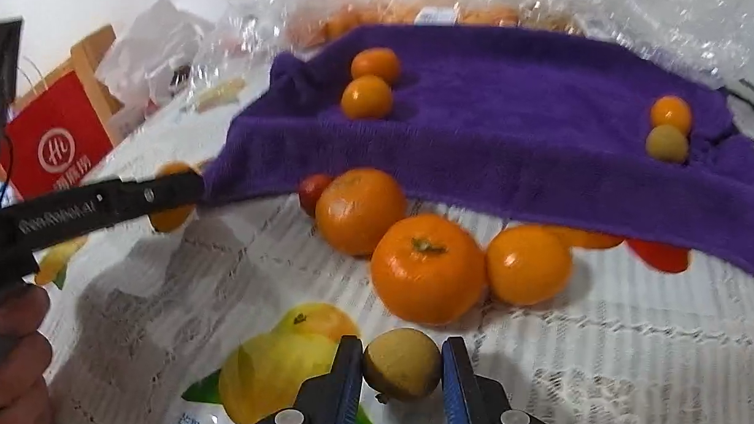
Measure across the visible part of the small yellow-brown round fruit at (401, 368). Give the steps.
Actual size ≈ 2.3 cm
Edges: (400, 328), (403, 400)
Size in the image = √((403 - 400)² + (400 - 328)²) = 72 px
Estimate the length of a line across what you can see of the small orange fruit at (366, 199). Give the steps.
Actual size ≈ 4.0 cm
Edges: (329, 242), (389, 174)
Size in the image = √((389 - 329)² + (242 - 174)²) = 91 px
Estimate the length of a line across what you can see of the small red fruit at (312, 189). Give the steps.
Actual size ≈ 2.0 cm
Edges: (303, 209), (320, 174)
Size in the image = √((320 - 303)² + (209 - 174)²) = 39 px
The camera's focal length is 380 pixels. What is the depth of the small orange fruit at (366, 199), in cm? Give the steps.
Depth = focal length · actual size / size in the image = 380 · 4.0 / 91 = 16.7 cm
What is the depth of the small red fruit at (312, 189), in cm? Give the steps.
Depth = focal length · actual size / size in the image = 380 · 2.0 / 39 = 19.5 cm
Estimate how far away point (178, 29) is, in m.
0.46
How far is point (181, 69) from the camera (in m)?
0.45
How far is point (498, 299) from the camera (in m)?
0.14
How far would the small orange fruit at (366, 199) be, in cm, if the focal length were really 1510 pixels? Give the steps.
Depth = focal length · actual size / size in the image = 1510 · 4.0 / 91 = 66.4 cm
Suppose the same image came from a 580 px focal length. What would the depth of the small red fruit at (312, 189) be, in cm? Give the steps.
Depth = focal length · actual size / size in the image = 580 · 2.0 / 39 = 29.7 cm
